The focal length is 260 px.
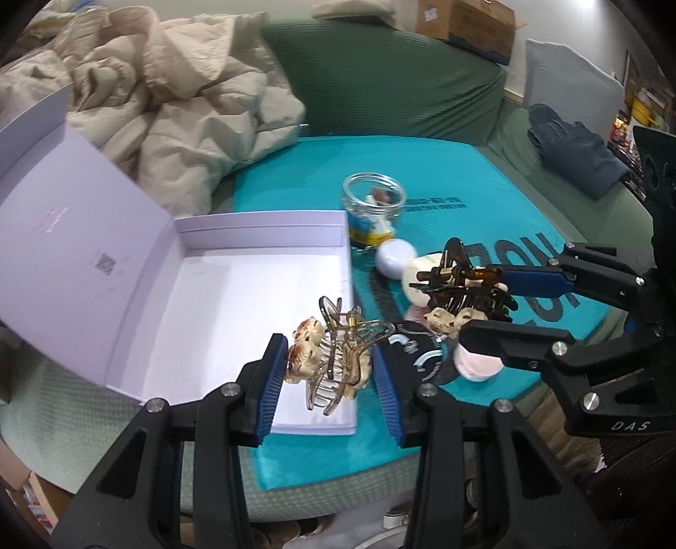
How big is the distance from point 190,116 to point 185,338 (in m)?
0.316

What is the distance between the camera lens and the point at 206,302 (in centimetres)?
26.9

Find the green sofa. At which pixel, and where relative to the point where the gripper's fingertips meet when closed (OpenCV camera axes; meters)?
[380, 85], offset (0.129, -0.507, 0.400)

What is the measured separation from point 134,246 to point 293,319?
7.60 inches

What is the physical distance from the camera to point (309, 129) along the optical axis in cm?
58.3

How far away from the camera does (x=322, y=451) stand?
0.180 meters

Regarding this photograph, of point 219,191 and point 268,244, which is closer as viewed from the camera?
point 268,244

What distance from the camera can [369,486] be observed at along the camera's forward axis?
0.565 feet

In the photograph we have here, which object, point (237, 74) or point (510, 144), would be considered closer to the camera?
point (237, 74)

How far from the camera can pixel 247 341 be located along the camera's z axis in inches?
9.51

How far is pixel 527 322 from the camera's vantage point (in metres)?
0.268

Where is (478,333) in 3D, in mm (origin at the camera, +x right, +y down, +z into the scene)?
(58, 25, 89)

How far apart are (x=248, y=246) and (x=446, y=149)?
1.817ft

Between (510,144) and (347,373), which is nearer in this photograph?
(347,373)

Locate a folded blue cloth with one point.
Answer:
(575, 156)

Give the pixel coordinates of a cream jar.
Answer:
(411,287)

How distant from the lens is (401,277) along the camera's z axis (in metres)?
0.288

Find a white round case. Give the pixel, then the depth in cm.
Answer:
(395, 258), 28.4 cm

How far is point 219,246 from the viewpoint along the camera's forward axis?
31.7cm

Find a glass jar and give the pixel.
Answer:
[374,207]

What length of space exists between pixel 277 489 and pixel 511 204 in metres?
0.612

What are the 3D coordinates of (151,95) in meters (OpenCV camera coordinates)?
(-0.297, -0.290, 0.278)

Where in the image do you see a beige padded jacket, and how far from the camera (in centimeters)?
(169,97), 28.8 centimeters
